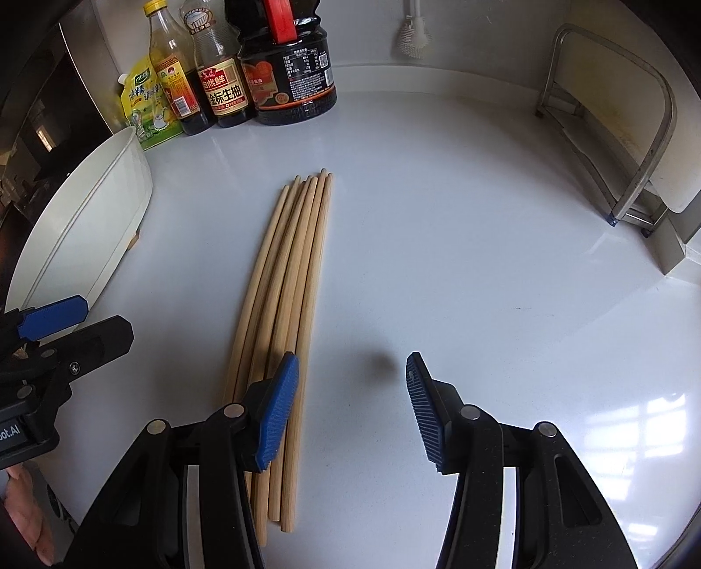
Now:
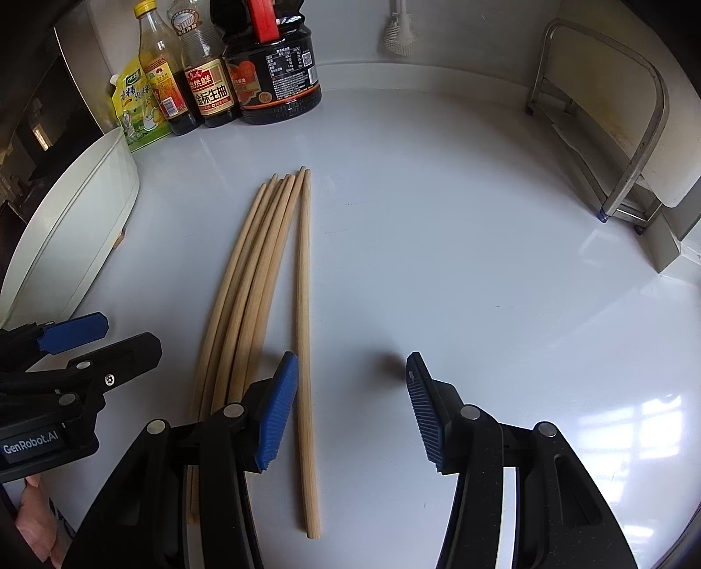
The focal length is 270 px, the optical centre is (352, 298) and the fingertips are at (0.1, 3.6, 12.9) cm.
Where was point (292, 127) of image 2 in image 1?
[308, 129]
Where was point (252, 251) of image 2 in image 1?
[280, 252]
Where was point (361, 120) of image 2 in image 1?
[378, 122]
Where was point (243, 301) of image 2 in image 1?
[274, 302]
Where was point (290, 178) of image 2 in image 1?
[312, 181]
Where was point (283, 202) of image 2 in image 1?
[308, 205]
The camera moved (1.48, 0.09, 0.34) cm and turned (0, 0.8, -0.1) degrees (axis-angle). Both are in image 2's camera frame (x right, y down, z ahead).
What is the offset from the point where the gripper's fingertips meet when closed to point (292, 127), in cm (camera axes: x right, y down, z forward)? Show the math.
In image 1: (308, 129)
Lens distortion: too large to triangulate
Depth ≈ 23.8 cm
Right of the camera ≈ -6.3 cm
Down from the camera ≈ -18.0 cm
Offset = (right, down, depth) − fingertips = (-6.3, -18.0, 23.8) − (0.1, 3.6, 12.9) = (-6.4, -21.6, 10.9) cm
Between the fingers? no
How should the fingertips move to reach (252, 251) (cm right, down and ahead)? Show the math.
In image 1: (280, 252)
Lens distortion: too large to triangulate
Depth ≈ 15.6 cm
Right of the camera ≈ -6.1 cm
Down from the camera ≈ -2.9 cm
Offset = (right, down, depth) − fingertips = (-6.1, -2.9, 15.6) − (0.1, 3.6, 12.9) = (-6.2, -6.5, 2.7) cm
Between the fingers? no
